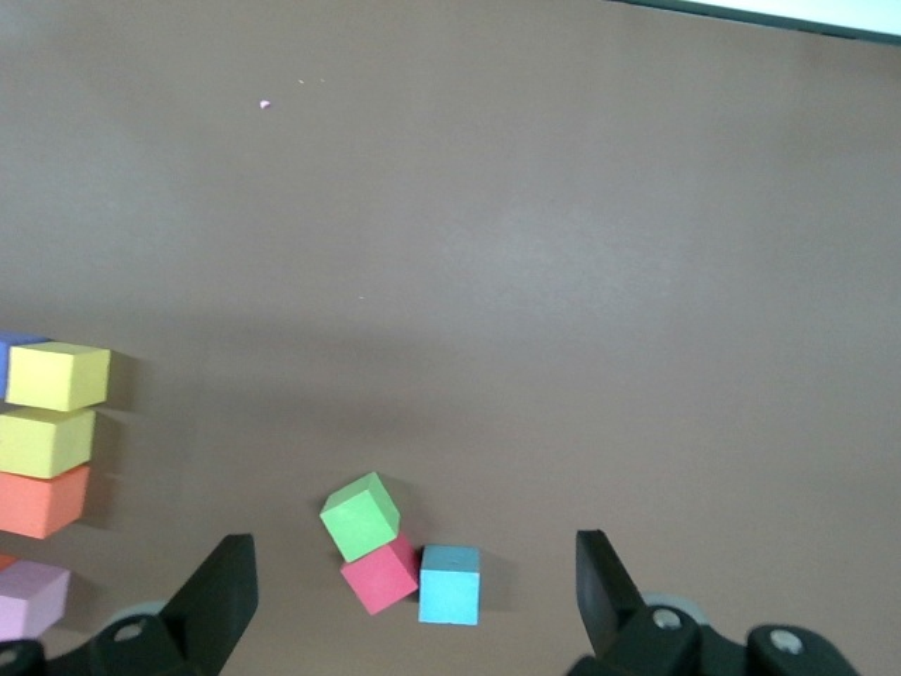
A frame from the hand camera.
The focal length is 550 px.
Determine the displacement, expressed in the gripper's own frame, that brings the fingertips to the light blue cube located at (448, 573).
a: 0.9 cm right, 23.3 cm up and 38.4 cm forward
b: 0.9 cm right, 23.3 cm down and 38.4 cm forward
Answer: b: 0.9 cm right, 23.3 cm down and 38.4 cm forward
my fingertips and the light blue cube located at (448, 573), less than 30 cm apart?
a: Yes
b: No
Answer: b: No
